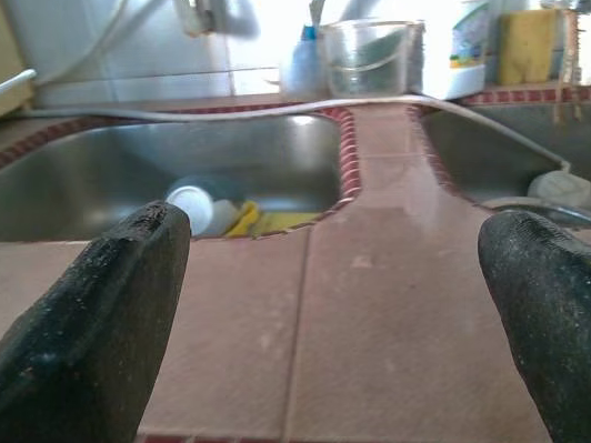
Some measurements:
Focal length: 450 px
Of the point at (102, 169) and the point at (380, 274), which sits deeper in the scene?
the point at (102, 169)

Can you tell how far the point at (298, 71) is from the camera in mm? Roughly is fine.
roughly 569 mm

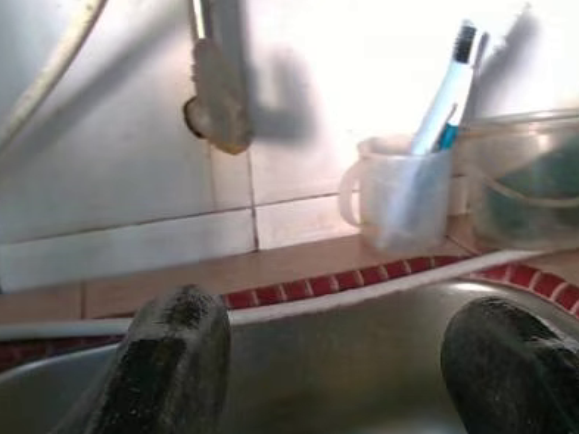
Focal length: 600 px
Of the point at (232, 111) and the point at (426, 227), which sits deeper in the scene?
the point at (426, 227)

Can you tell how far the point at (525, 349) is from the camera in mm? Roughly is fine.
roughly 79 mm

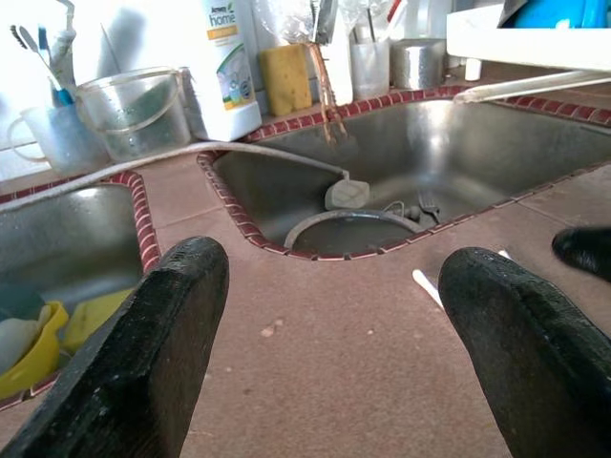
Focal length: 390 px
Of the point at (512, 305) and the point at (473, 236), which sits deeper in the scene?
the point at (473, 236)

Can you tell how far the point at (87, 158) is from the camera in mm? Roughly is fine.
roughly 457 mm

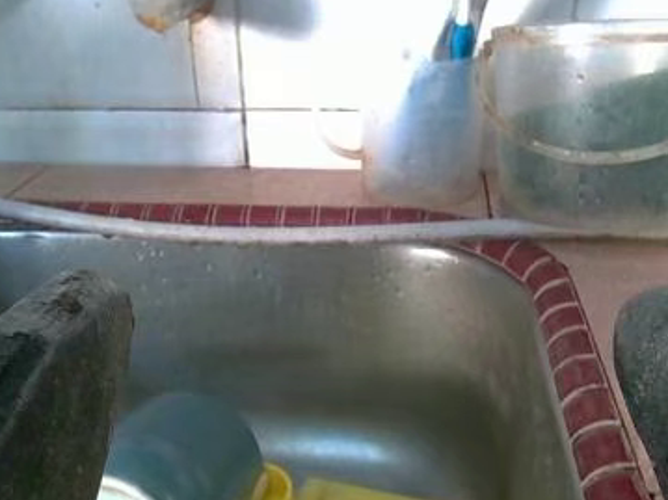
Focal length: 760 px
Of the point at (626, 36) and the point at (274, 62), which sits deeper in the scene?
the point at (274, 62)

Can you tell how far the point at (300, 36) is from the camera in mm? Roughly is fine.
roughly 432 mm

